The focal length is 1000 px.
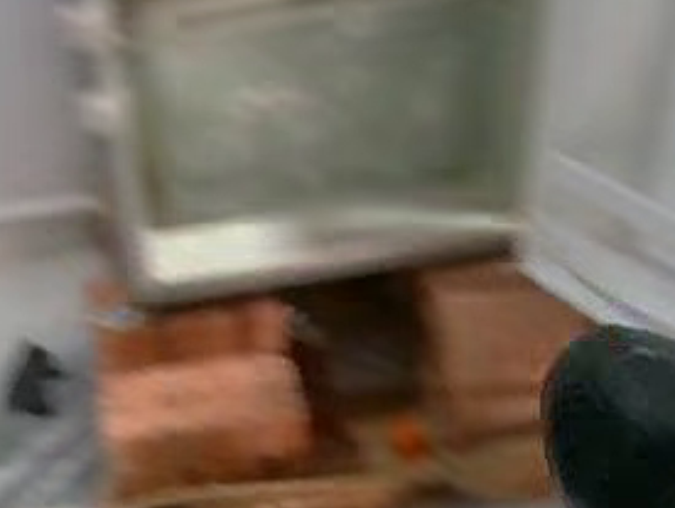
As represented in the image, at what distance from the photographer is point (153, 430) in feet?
3.171

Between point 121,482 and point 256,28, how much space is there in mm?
465

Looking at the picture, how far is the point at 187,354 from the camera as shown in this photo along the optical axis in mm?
1032

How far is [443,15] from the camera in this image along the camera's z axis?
975 mm

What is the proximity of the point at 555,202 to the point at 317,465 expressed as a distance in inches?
15.11

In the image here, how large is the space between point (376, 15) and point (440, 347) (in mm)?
320

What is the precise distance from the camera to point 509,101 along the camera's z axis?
39.18 inches

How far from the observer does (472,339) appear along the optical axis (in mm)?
986

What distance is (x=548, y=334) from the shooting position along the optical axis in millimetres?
986

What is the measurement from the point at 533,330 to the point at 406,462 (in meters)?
0.205

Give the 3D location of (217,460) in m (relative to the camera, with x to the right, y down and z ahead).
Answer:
(-0.122, 0.209, 0.996)

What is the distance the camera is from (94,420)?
1147 mm

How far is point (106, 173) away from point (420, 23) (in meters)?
0.327

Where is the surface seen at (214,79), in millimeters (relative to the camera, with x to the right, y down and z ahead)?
(-118, -164, 954)

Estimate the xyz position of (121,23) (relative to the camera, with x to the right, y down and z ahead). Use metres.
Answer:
(-0.195, -0.207, 0.896)

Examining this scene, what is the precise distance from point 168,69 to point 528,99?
0.324m

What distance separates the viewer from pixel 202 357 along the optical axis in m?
1.038

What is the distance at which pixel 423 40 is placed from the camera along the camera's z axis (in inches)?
38.86
